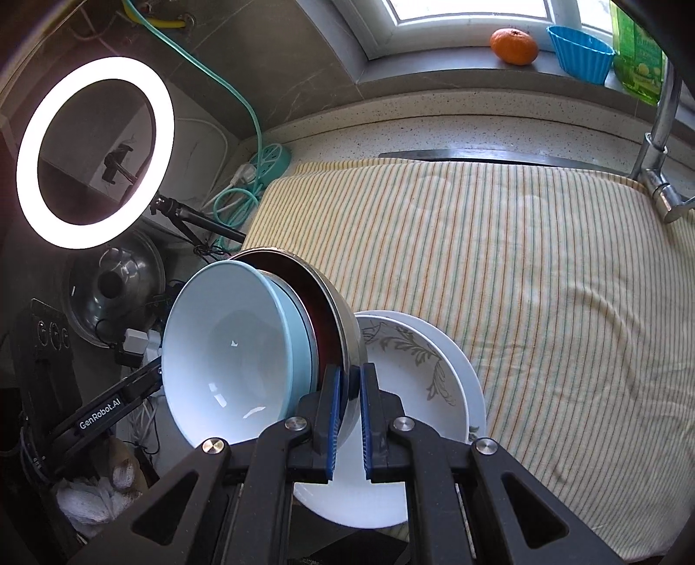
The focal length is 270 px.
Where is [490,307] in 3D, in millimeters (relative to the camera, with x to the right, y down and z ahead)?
(127, 5, 218)

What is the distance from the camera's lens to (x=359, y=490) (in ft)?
0.639

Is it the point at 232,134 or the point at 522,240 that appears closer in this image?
the point at 522,240

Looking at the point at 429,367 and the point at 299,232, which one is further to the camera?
the point at 299,232

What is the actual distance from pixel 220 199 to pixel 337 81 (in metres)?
0.302

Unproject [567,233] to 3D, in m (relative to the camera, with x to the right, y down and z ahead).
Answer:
(0.220, -0.070, 0.198)

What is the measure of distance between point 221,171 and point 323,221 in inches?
15.58

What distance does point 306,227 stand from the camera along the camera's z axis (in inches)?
14.01

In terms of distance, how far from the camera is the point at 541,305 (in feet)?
0.643

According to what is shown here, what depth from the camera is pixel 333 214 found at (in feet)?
1.115

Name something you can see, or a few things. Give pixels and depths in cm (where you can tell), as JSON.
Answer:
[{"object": "ring light", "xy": [96, 152]}, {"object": "striped cloth", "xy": [521, 261], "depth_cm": 21.5}, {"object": "blue bowl", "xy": [226, 357], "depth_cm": 15.9}, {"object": "tap", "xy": [660, 144]}, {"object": "steel bowl", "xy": [343, 322], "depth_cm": 12.8}]

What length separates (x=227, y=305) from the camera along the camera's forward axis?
0.502 ft

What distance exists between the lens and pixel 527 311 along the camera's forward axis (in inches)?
7.92

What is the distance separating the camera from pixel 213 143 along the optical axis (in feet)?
1.634

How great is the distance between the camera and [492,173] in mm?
254

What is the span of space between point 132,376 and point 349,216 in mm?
288

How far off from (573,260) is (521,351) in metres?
0.106
